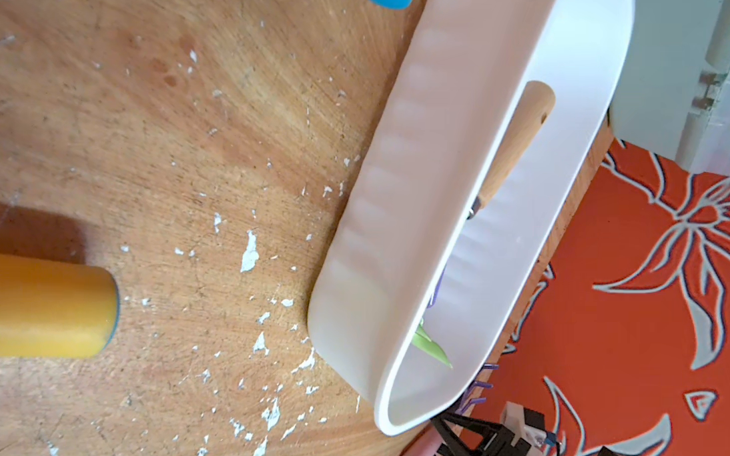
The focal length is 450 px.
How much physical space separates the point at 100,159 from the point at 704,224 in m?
0.838

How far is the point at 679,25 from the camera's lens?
40.3 cm

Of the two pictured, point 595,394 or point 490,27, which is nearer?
point 490,27

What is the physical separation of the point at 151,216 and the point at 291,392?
0.151 metres

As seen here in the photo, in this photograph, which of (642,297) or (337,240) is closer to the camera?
(337,240)

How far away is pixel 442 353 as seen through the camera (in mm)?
324

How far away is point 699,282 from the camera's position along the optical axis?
709 mm

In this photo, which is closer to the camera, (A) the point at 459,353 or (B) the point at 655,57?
(A) the point at 459,353

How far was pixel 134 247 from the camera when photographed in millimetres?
145

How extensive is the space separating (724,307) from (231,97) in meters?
0.789

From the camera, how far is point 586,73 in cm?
31.3

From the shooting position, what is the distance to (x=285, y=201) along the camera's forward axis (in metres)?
0.198

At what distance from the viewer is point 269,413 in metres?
0.249

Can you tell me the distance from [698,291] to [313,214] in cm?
71.8

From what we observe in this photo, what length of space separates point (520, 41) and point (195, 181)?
0.134 meters

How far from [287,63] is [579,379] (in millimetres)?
732

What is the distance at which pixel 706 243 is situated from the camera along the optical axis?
719mm

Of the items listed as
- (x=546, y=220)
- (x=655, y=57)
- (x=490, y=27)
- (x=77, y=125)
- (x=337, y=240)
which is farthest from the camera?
(x=655, y=57)

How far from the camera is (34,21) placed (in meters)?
0.104

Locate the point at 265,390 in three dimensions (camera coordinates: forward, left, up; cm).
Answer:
(23.8, 5.5, -8.4)

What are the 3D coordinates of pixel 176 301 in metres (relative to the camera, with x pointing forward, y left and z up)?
(0.167, 0.073, -0.027)

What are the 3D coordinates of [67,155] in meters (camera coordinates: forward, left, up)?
(0.119, 0.083, 0.019)

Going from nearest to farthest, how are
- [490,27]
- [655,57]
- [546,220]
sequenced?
[490,27]
[546,220]
[655,57]
